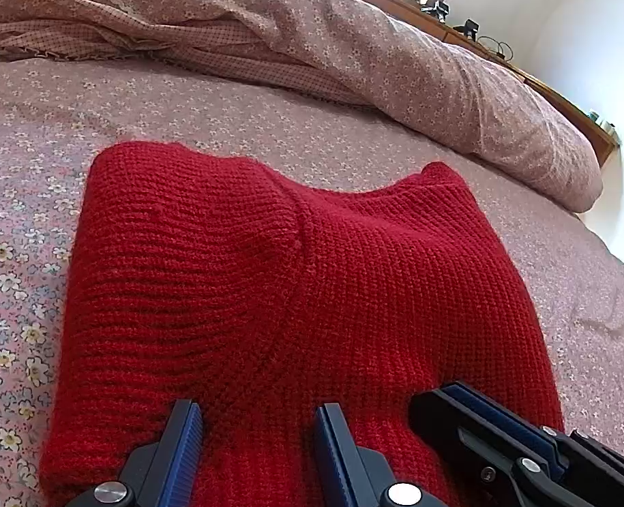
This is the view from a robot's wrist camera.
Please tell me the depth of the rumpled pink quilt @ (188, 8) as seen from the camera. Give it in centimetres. 43.8
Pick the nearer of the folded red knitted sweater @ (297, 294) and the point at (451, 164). folded red knitted sweater @ (297, 294)
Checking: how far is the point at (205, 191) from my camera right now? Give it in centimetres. 15.8
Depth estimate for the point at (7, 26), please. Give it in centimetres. 37.1
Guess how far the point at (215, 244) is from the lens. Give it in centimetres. 14.2
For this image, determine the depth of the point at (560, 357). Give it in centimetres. 33.6
